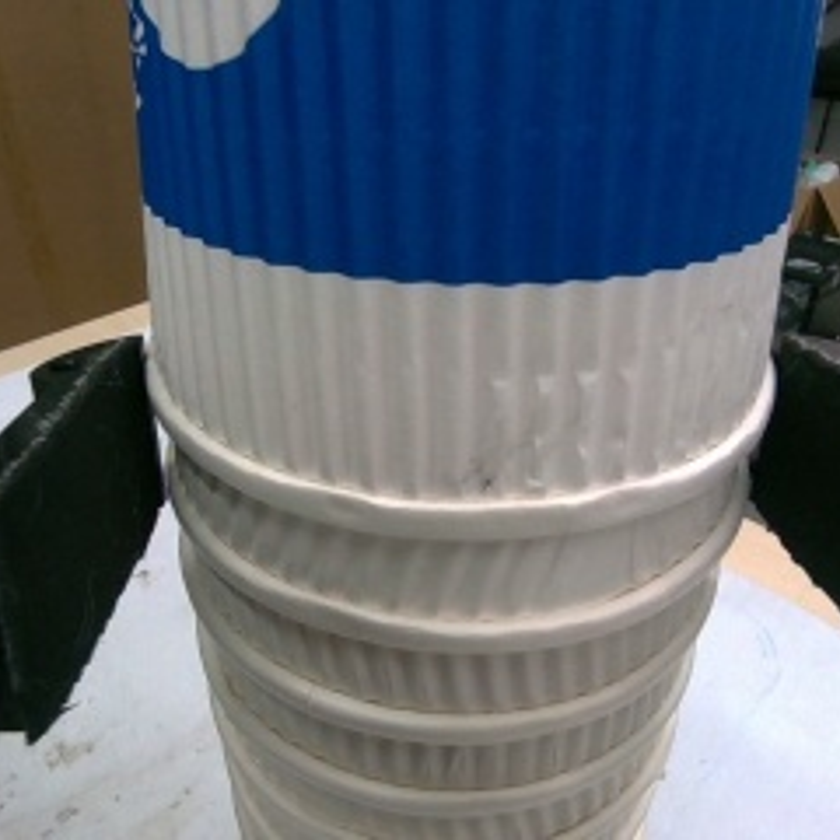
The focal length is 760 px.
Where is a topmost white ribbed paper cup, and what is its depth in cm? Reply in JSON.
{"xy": [470, 183], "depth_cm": 5.3}
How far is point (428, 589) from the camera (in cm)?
6.8
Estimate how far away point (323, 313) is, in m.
0.059
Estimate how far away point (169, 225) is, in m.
0.067
